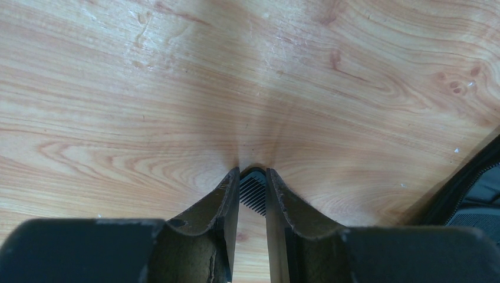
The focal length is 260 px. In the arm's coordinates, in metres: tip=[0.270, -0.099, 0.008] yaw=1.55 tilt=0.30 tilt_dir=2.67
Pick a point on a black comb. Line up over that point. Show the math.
Black comb: at (252, 178)
Going straight down, the gripper lands at: (252, 172)
Gap right in the picture ≈ 0.000 m
Gap up in the picture ≈ -0.004 m
Picture right, in the arm's axes = (cos(yaw), sin(yaw)) = (cos(1.55), sin(1.55)) = (0.021, 1.000)
Picture up, in the arm's axes = (-sin(yaw), cos(yaw)) = (-1.000, 0.021)
Move = gap right · picture right + gap up · picture up = 0.000 · (0.021, 1.000) + (-0.004) · (-1.000, 0.021) = (0.004, 0.000) m
Goal = tip + move = (0.270, -0.099) + (0.004, 0.000) = (0.274, -0.099) m
Distance to move = √(0.004² + 0.000²) = 0.004 m
Lined up before moving (within 0.02 m)? 0.004 < 0.02, so yes
